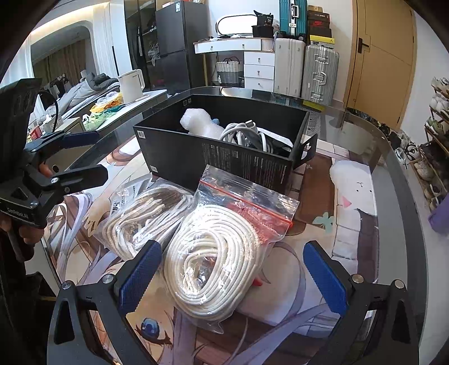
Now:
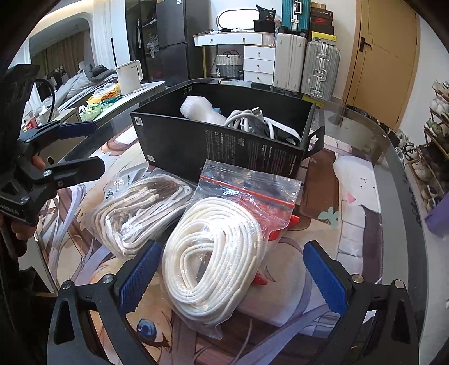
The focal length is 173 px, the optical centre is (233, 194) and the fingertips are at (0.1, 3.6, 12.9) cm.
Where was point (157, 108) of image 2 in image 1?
[158, 120]
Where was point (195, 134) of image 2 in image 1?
[193, 147]
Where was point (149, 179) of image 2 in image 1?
[154, 190]
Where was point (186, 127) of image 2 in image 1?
[185, 141]
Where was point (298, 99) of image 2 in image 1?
[293, 109]
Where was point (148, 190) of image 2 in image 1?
[154, 200]
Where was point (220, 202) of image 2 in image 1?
[220, 210]
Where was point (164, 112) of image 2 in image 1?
[165, 125]
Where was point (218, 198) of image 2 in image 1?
[218, 207]
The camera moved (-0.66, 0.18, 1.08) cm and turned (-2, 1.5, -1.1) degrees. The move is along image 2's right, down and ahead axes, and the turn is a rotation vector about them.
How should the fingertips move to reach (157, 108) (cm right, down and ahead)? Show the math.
Same point in image 1: (158, 120)
Lens distortion: too large to triangulate
Depth by eye ≈ 17.7 cm
Right of the camera ≈ -9.3 cm
Down from the camera ≈ -10.5 cm
From the fingertips = (right, down, depth) - fingertips = (-9.3, -10.5, 17.7) - (0.1, 3.6, 12.9) = (-9.4, -14.1, 4.8) cm
Between the fingers? no
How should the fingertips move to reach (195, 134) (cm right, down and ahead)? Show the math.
Same point in image 1: (193, 147)
Lens distortion: small
With the camera's turn undone = (193, 147) rotated by (2, -1.5, 1.1) degrees = (189, 139)
Parallax in x = 189 - 195 = -6 px, too small to triangulate
Depth by eye ≈ 13.0 cm
Right of the camera ≈ -3.0 cm
Down from the camera ≈ -4.8 cm
From the fingertips = (right, down, depth) - fingertips = (-3.0, -4.8, 13.0) - (0.1, 3.6, 12.9) = (-3.1, -8.4, 0.1) cm
Between the fingers? no
